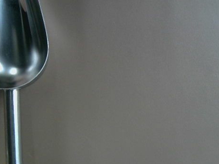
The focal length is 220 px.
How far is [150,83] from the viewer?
1.035 ft

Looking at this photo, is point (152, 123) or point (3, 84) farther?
point (152, 123)

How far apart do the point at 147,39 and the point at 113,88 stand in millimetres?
84

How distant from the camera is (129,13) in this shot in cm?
30.9

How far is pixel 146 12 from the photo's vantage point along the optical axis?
30.9cm

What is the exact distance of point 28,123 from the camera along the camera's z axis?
0.31 m

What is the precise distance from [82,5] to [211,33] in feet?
0.61

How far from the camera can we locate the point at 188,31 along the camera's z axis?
12.31 inches

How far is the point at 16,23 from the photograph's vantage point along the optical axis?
0.29 m

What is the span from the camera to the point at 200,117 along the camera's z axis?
321mm

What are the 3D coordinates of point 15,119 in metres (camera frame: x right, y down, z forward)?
(-0.111, 0.044, 0.262)

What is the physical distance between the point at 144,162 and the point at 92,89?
0.13 m

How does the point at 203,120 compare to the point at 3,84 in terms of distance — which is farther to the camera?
the point at 203,120

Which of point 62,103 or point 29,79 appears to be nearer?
point 29,79

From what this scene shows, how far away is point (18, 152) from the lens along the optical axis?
25.9 centimetres

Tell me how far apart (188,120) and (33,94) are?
228 mm

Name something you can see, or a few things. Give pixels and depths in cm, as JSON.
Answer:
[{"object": "metal scoop", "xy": [7, 38], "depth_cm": 28.7}]

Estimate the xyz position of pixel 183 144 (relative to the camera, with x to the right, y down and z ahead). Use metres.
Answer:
(0.111, 0.093, 0.322)
